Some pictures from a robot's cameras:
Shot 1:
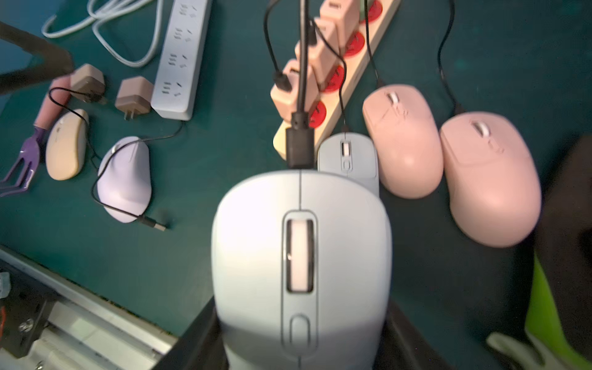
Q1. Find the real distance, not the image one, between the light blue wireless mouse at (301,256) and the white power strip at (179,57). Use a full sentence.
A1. The distance from the light blue wireless mouse at (301,256) to the white power strip at (179,57) is 13.1 inches.

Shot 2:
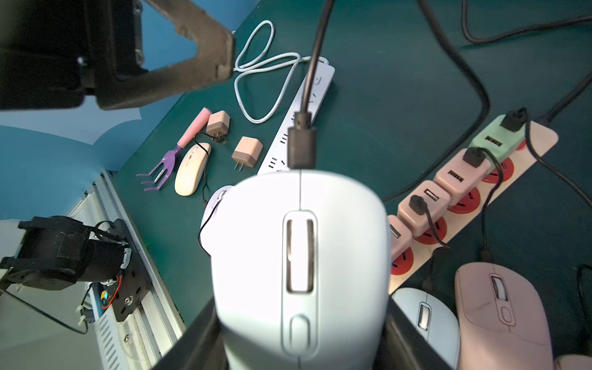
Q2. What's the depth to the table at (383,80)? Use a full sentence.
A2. Measured from the camera, the table at (383,80) is 14.2 inches away.

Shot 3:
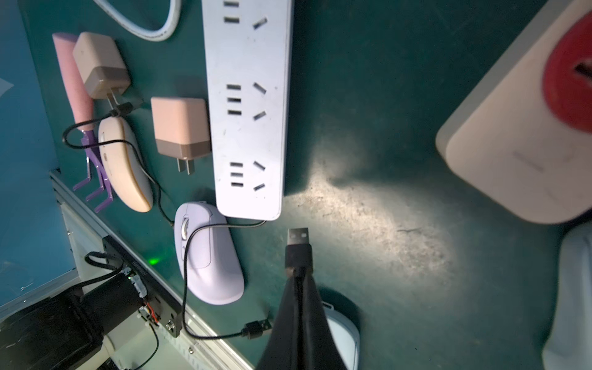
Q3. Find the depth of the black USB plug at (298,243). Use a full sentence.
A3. From where the picture was taken, the black USB plug at (298,243) is about 4.0 inches away.

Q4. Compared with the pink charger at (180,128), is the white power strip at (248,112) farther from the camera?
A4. No

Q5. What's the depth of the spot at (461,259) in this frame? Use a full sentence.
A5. The depth of the spot at (461,259) is 4.6 inches.

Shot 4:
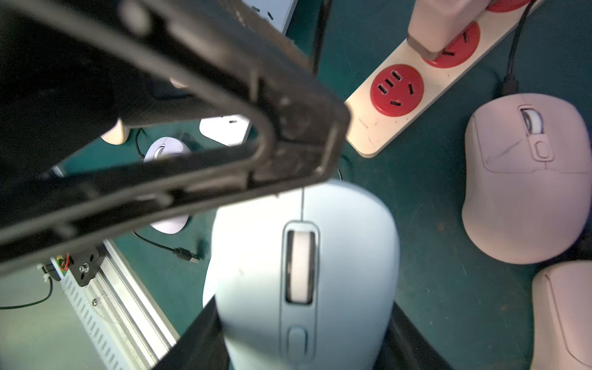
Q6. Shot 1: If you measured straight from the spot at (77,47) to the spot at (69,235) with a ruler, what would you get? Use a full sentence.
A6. Taking depth into account, the spot at (77,47) and the spot at (69,235) are 14.8 inches apart.

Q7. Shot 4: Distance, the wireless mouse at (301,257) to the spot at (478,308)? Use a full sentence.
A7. A straight line from the wireless mouse at (301,257) to the spot at (478,308) would be 7.4 inches long.

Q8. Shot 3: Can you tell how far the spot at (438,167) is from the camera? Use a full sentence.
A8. The depth of the spot at (438,167) is 4.4 inches.

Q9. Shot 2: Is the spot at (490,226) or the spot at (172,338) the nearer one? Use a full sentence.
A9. Of the spot at (490,226) and the spot at (172,338), the lower depth value goes to the spot at (490,226).

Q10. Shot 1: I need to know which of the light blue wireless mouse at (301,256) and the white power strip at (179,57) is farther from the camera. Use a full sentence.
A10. As for the light blue wireless mouse at (301,256) and the white power strip at (179,57), the farther away is the white power strip.

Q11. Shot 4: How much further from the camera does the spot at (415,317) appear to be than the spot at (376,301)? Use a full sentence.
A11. The spot at (415,317) is more remote from the camera than the spot at (376,301) by 4.4 inches.

